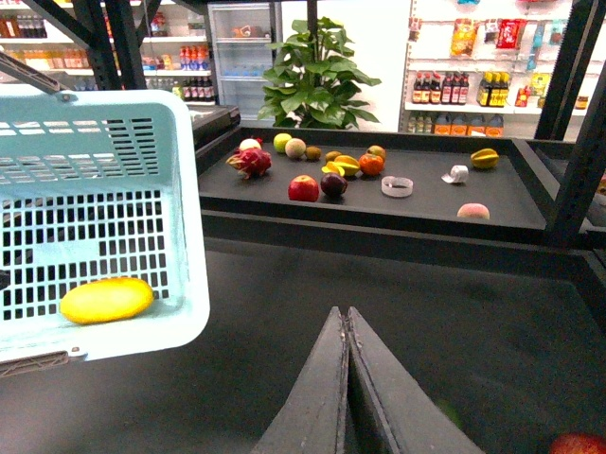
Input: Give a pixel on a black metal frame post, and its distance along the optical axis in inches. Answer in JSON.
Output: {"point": [579, 142], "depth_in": 28.2}
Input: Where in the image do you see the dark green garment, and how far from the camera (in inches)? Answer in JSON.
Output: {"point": null, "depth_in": null}
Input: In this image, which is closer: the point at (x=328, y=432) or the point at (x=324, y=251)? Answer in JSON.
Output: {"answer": "point at (x=328, y=432)"}
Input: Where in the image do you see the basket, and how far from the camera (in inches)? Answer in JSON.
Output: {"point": [104, 171], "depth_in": 21.1}
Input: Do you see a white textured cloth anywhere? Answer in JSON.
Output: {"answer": false}
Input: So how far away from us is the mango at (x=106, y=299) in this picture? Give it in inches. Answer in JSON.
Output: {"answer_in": 18.9}
